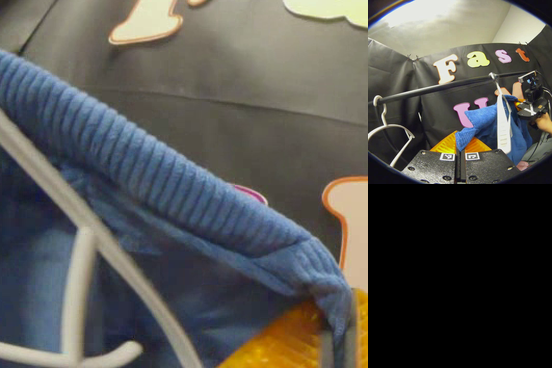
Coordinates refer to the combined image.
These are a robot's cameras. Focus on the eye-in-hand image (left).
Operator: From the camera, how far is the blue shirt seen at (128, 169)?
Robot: Somewhere near 5.4 inches.
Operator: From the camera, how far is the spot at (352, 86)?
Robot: Somewhere near 16.0 inches.
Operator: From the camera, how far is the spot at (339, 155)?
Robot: Somewhere near 15.1 inches.
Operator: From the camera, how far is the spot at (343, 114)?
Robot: Somewhere near 15.6 inches.
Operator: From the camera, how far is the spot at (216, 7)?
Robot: Somewhere near 21.1 inches.
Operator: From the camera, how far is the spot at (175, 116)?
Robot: Somewhere near 19.2 inches.
